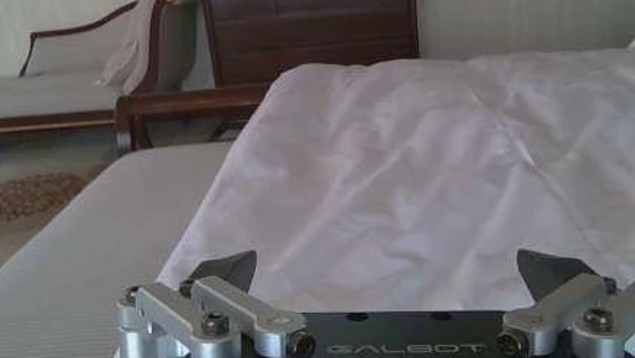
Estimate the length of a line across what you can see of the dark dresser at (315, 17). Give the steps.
Real span: about 114.1 cm
Opposite edges: (207, 36), (414, 1)
Span in pixels = sqrt((414 - 207)^2 + (36 - 1)^2) = 210 px
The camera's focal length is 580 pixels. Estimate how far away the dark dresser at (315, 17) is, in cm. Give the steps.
Distance = focal length * real span / span in pixels = 580 * 114.1 / 210 = 315.1 cm
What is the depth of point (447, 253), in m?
0.619
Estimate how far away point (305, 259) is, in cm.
61.7
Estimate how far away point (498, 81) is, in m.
1.387
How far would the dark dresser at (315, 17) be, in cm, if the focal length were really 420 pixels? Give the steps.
Distance = focal length * real span / span in pixels = 420 * 114.1 / 210 = 228.2 cm
